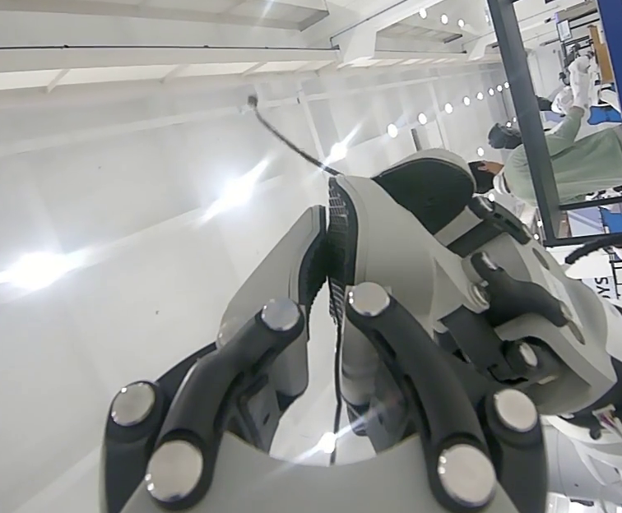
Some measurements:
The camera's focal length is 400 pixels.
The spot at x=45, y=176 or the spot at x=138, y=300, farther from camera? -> spot at x=138, y=300
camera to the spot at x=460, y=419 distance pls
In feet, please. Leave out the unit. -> 0.2
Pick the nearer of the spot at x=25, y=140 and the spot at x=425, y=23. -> spot at x=25, y=140
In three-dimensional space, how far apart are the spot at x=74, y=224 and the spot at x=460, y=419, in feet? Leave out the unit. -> 12.5
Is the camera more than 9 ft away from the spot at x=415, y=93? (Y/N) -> Y
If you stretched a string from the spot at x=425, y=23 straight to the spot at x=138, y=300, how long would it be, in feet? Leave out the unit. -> 18.9
